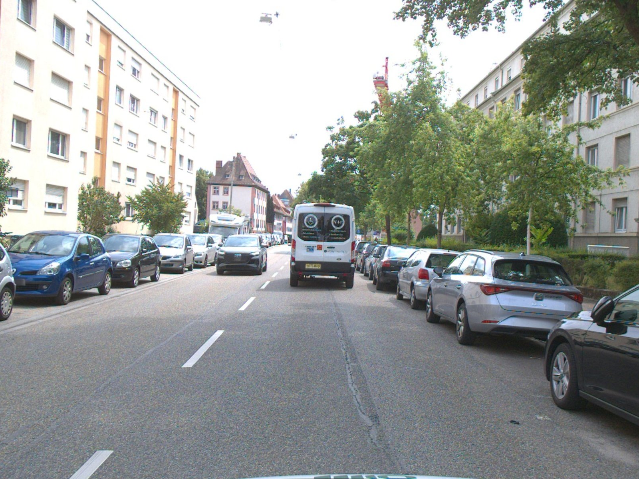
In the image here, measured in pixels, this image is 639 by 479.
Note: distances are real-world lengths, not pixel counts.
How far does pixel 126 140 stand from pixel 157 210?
6.35 m

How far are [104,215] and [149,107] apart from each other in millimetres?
18202

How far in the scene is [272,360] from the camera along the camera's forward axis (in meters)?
8.08

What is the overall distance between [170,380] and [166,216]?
143 ft

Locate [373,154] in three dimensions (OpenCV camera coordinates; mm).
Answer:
(3145, -4718, 37301)

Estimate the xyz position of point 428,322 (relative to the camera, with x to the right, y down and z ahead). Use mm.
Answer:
(2156, 1557, 12702)

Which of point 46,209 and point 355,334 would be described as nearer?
point 355,334

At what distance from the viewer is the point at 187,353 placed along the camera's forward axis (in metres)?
8.47

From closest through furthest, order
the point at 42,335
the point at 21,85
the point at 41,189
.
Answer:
the point at 42,335
the point at 21,85
the point at 41,189

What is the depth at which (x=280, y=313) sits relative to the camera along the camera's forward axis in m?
13.1

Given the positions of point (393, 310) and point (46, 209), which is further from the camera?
point (46, 209)

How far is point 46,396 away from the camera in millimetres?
6232

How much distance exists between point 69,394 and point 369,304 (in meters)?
9.79

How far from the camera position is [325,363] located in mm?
7771

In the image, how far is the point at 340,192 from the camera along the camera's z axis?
58.7m

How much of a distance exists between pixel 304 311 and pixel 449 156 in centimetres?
2228

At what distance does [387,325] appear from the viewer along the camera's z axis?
11.6 metres

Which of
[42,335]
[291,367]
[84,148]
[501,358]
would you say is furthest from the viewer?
[84,148]

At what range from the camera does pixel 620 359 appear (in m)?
5.31

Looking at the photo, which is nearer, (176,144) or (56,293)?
(56,293)

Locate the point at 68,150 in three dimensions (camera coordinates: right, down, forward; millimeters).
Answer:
(-13777, -4659, 35600)

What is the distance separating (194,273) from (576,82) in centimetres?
1692

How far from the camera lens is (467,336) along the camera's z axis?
9.89 meters
